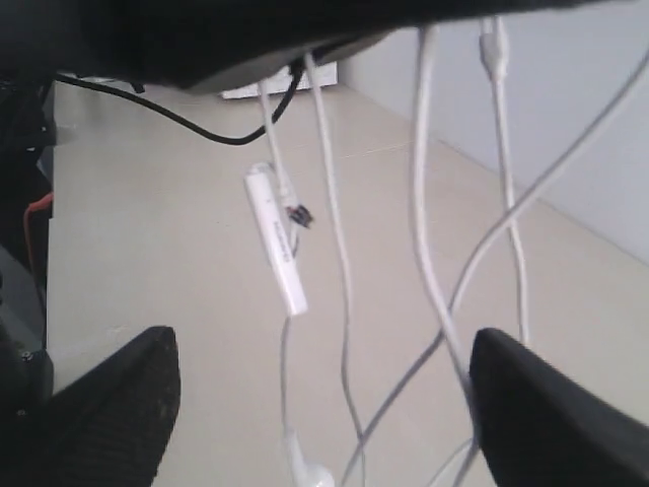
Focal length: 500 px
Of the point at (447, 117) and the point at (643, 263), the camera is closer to the point at (643, 263).
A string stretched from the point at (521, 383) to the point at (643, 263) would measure 67.0 centimetres.
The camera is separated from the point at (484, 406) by 10.9 centimetres.
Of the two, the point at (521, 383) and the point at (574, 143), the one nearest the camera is the point at (521, 383).
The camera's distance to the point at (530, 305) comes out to 58.6 centimetres.
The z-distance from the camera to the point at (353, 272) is 64.2 centimetres.
